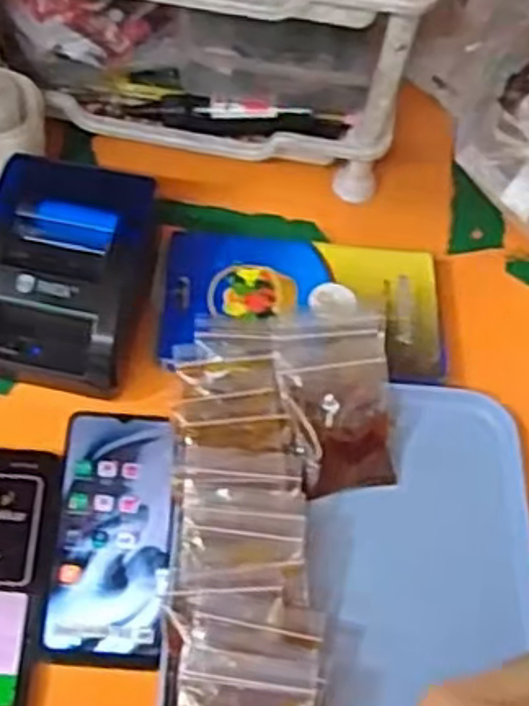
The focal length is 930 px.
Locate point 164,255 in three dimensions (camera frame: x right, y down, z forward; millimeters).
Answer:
(-76, -72, 688)

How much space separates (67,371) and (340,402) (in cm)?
18.6

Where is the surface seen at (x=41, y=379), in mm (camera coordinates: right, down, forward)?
(-158, 19, 643)

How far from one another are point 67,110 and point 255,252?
187 mm

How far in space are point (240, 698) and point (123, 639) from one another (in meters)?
0.086

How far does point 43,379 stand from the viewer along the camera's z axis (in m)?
0.643

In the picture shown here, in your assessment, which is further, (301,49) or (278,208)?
(278,208)

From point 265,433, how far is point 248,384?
35 millimetres

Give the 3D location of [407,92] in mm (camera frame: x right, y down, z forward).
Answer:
(116, -217, 797)

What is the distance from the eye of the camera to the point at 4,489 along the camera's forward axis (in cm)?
57.6

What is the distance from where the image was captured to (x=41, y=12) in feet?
2.277

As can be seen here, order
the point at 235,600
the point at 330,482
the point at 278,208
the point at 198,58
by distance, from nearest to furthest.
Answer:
the point at 235,600
the point at 330,482
the point at 198,58
the point at 278,208

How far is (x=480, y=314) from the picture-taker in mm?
711

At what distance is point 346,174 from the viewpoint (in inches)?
29.50

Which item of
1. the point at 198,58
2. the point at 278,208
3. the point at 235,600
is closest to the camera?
the point at 235,600

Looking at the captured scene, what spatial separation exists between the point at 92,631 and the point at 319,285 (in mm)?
288

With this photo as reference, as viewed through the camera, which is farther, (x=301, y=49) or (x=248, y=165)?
(x=248, y=165)

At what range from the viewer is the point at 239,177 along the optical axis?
750 mm

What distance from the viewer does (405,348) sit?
64.5 cm

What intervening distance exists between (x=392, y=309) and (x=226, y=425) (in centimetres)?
15.3

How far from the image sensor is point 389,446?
2.028ft

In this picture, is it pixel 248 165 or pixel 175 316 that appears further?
pixel 248 165

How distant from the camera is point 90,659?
20.85 inches
